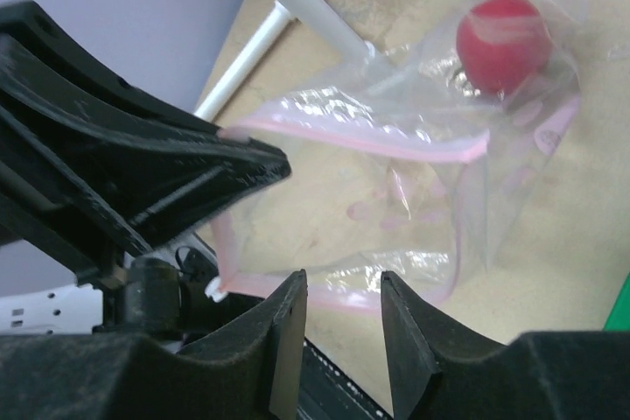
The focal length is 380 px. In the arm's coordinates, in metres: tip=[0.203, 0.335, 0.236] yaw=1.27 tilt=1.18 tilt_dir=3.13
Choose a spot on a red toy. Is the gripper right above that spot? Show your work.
Red toy: at (503, 38)
Where the gripper would land: (490, 305)
Gap right in the picture ≈ 0.049 m
Gap up in the picture ≈ 0.189 m
Picture right, in the arm's axes = (cos(yaw), sin(yaw)) = (cos(1.27), sin(1.27)) = (0.296, 0.955)
Picture up, in the arm's axes = (-sin(yaw), cos(yaw)) = (-0.955, 0.296)
Move = gap right * picture right + gap up * picture up = 0.049 * (0.296, 0.955) + 0.189 * (-0.955, 0.296) = (-0.166, 0.103) m
New position = tip + move = (0.203, 0.335) + (-0.166, 0.103) = (0.037, 0.438) m
Length of the move = sqrt((-0.166)^2 + 0.103^2) = 0.195 m
Lined up (within 0.02 m)? 0.195 >= 0.02, so no
